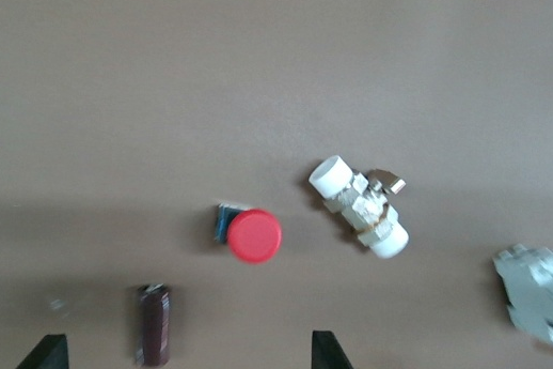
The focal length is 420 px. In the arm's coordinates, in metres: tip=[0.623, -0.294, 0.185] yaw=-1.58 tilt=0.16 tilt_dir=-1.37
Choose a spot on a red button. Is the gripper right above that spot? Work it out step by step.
Red button: at (253, 236)
Going straight down, the gripper lands at: (172, 247)
Offset right in the image ≈ 0.053 m
Offset up in the image ≈ 0.018 m
Image right, in the arm's axes = (cos(yaw), sin(yaw)) = (cos(-1.58), sin(-1.58)) = (-0.009, -1.000)
Image up, in the arm's axes = (-sin(yaw), cos(yaw)) = (1.000, -0.009)
Move = offset right × image right + offset up × image up = 0.053 × (-0.009, -1.000) + 0.018 × (1.000, -0.009) = (0.018, -0.053) m
New position = tip + move = (0.623, -0.294) + (0.018, -0.053) = (0.641, -0.347) m
Distance to move = √(0.018² + (-0.053)²) = 0.056 m
Lined up (within 0.02 m)? 0.056 ≥ 0.02, so no
